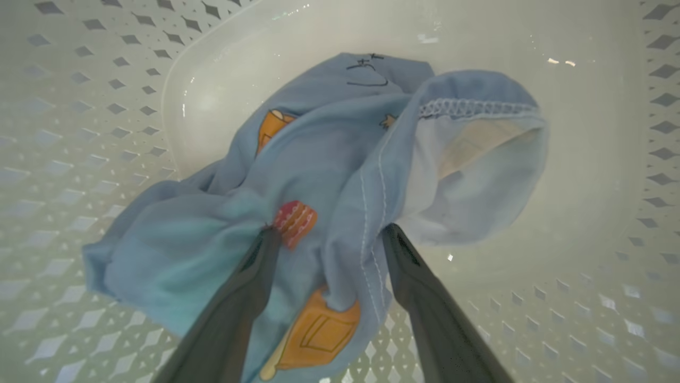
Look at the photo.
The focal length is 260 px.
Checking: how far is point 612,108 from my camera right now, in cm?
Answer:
11.1 cm
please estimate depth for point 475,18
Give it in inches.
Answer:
5.0 in
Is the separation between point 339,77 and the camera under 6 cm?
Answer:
no
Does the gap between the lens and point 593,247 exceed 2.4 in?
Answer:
yes
